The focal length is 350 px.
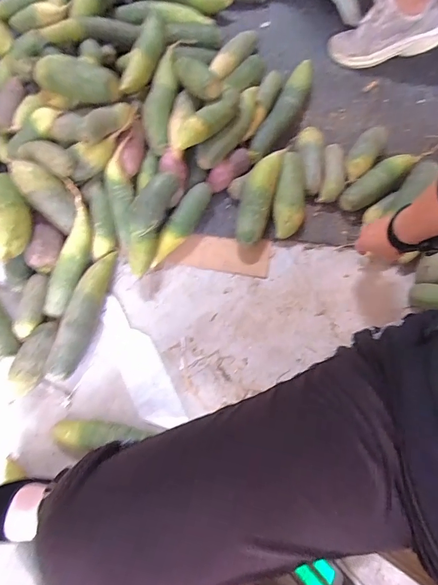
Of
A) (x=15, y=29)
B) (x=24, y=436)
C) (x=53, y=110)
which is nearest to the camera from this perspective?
(x=24, y=436)

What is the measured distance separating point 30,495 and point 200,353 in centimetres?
35.7

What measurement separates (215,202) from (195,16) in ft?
1.708

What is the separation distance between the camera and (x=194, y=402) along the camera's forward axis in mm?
656

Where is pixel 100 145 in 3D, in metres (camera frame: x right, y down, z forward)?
(-0.240, -0.298, 0.700)

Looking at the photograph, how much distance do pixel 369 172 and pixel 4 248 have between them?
74.1cm

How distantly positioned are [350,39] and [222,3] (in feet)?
1.178

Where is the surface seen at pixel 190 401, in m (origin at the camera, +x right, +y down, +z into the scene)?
(-0.054, 0.208, 0.657)

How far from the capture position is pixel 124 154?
72.6 centimetres

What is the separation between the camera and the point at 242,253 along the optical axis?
2.431 ft

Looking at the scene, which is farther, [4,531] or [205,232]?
[205,232]

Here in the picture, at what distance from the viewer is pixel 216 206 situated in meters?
0.773

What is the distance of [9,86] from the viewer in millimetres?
784

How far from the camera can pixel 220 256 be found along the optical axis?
74.6 centimetres

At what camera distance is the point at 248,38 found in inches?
33.24

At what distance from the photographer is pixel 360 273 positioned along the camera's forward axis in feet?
2.362

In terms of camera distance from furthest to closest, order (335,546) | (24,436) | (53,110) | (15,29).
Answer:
(15,29)
(53,110)
(24,436)
(335,546)

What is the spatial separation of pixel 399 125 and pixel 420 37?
0.608 feet

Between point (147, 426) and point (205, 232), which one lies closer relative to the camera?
point (147, 426)

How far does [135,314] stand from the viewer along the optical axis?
28.16 inches

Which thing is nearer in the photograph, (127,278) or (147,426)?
(147,426)

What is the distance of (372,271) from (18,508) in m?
0.756

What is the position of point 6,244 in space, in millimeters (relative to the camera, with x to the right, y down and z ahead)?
(-404, -91, 658)
